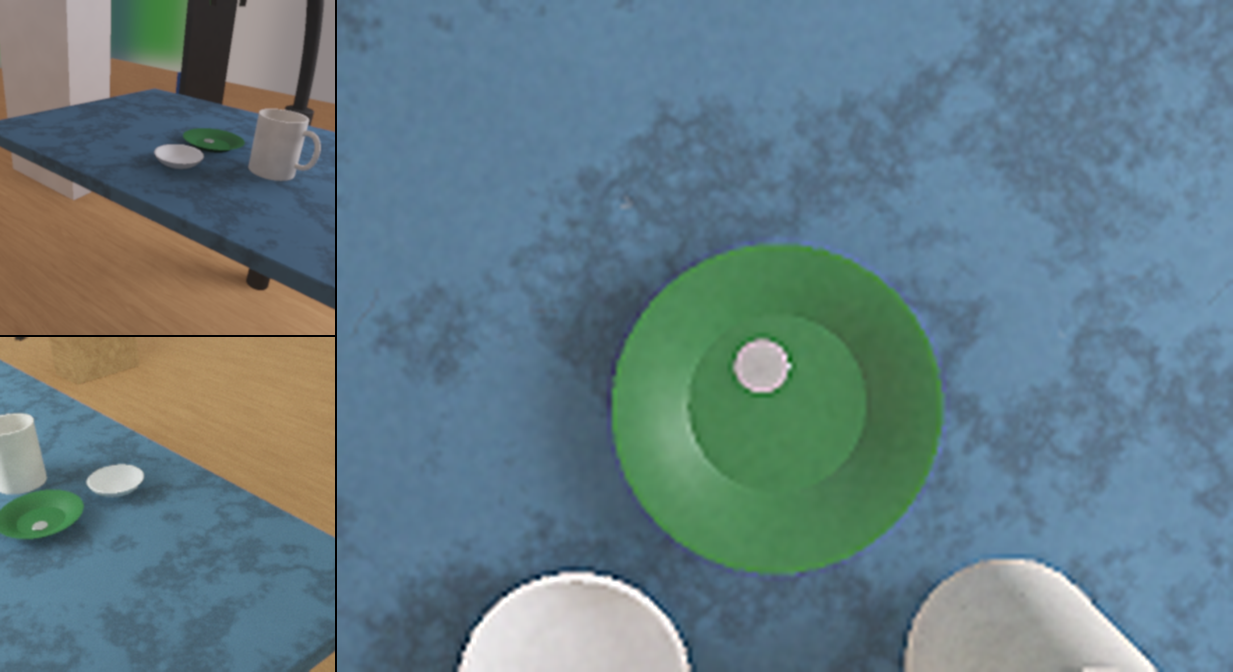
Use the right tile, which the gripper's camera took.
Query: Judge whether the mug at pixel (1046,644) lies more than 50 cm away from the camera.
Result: no
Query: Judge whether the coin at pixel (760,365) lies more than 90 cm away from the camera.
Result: no
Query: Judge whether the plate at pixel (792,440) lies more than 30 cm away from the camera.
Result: yes
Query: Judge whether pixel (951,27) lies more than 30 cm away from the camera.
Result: yes
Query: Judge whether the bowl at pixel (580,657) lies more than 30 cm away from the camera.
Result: yes
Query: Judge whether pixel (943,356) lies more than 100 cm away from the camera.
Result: no
